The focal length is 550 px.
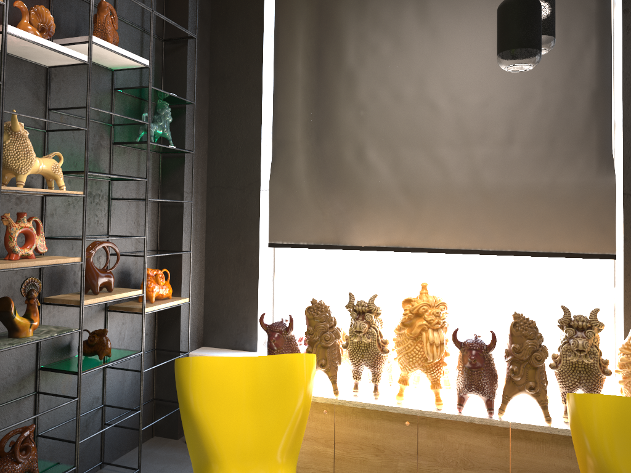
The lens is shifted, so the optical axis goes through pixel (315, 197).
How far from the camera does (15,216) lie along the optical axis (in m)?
2.67

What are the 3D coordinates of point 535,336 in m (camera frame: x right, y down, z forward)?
(1.07, 0.68, 2.65)

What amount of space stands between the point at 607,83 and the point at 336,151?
5.51 feet

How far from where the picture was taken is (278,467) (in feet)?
7.67

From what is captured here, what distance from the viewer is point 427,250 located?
11.4 ft

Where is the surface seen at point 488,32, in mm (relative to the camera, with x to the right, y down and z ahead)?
(1082, -1031, 3412)

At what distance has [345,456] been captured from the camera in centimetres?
297

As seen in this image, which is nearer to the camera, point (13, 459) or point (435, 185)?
point (13, 459)

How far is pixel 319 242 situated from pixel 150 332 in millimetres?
1294

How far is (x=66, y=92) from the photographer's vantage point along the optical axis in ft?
9.77

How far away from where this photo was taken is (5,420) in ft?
8.60

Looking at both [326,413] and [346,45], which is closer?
[326,413]

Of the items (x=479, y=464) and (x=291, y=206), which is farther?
(x=291, y=206)

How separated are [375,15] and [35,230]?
2451 millimetres

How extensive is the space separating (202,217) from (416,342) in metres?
1.88

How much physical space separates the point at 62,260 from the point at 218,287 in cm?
148

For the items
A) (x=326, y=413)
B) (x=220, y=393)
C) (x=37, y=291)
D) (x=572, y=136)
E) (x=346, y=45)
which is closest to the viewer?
(x=220, y=393)

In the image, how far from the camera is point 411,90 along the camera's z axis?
3550 mm

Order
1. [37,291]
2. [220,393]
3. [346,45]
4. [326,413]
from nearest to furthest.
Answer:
[220,393]
[37,291]
[326,413]
[346,45]

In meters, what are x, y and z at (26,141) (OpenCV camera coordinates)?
(-1.30, -0.25, 2.46)

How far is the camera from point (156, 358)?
148 inches

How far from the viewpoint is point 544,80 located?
329cm

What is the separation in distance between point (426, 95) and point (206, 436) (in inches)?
93.6
